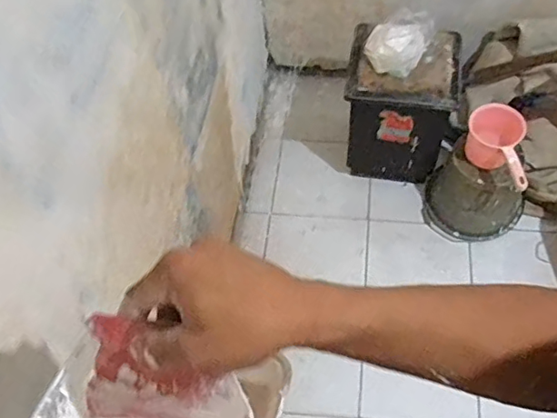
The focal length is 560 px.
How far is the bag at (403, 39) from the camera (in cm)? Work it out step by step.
Opposite edges: (413, 12), (380, 75)
True span ~ 18.6 cm
Span in the image = sqrt((413 - 380)**2 + (75 - 12)**2) = 71 px
Distance = focal length * true span / span in the image = 560 * 18.6 / 71 = 146.7 cm
